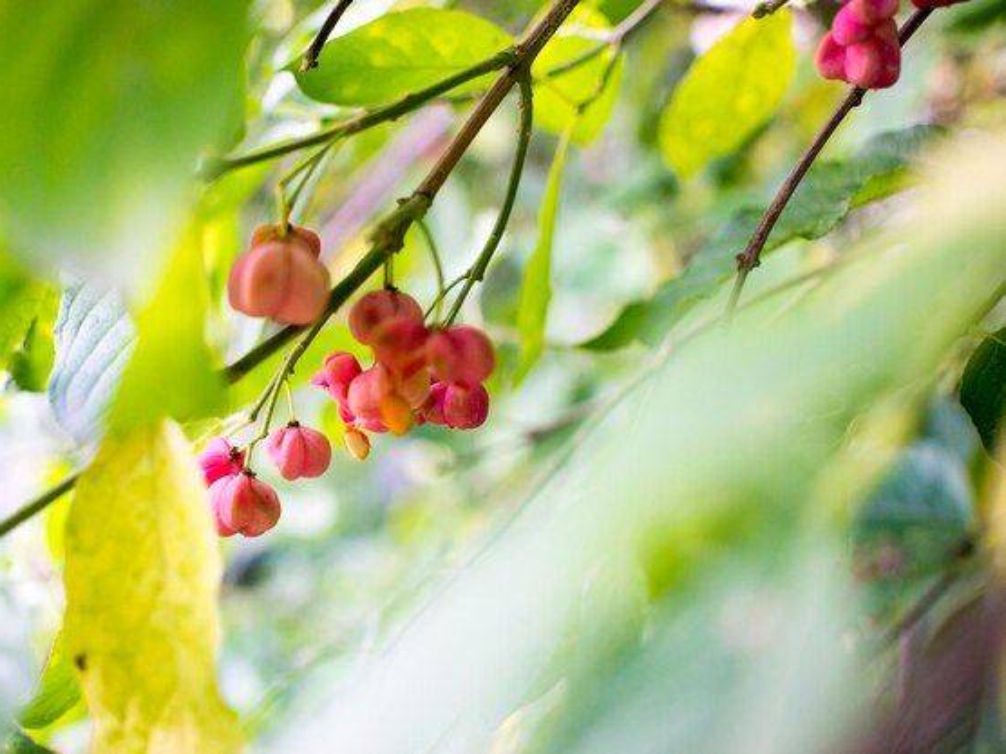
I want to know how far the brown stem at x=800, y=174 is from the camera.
Looks like 29.8 centimetres.
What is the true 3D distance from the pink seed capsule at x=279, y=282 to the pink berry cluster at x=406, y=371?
About 3.2 centimetres, straight-line.
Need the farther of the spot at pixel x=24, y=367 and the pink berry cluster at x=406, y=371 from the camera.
The spot at pixel x=24, y=367 is the farther one.
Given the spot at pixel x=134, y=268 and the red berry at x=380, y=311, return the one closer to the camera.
That would be the spot at pixel x=134, y=268.
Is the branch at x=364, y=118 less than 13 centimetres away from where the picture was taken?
nope
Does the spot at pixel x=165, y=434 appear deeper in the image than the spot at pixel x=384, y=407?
nope
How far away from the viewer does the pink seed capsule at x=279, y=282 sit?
Looks like 24.1 centimetres.
